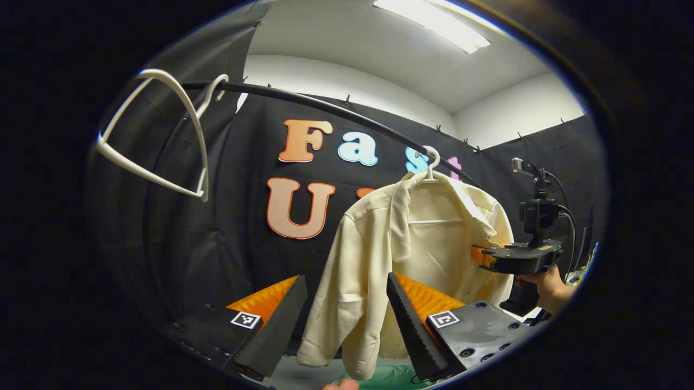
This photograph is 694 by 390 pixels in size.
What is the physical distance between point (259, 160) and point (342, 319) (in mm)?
862

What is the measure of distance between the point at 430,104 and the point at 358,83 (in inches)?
42.97

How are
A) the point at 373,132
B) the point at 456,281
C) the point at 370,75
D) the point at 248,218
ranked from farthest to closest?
the point at 370,75, the point at 373,132, the point at 248,218, the point at 456,281

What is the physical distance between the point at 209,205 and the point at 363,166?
2.733 ft

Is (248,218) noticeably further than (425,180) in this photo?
Yes

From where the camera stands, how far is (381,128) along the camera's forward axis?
289 millimetres

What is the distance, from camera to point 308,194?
0.842 m

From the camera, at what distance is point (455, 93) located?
1558 millimetres

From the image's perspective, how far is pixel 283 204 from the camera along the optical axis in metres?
0.798

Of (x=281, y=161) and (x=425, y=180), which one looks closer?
(x=425, y=180)

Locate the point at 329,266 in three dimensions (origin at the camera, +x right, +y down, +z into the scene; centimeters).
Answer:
(-3.3, 15.4, 31.7)

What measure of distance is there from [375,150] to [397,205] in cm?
73.9

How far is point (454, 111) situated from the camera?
194.1 cm

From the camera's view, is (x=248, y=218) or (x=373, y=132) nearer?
(x=248, y=218)

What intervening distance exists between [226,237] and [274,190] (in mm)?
369

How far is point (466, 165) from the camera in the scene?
1.139 m

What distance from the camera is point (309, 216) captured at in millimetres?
823

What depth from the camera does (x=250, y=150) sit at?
0.804 m

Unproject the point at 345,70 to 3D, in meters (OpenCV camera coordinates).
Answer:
(-0.019, -1.557, 1.392)

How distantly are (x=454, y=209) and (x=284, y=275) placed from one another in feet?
2.672

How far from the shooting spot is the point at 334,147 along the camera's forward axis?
0.918 m

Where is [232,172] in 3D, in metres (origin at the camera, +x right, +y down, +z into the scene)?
(-0.587, -0.147, 0.743)

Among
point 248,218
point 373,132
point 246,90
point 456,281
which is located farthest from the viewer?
point 373,132
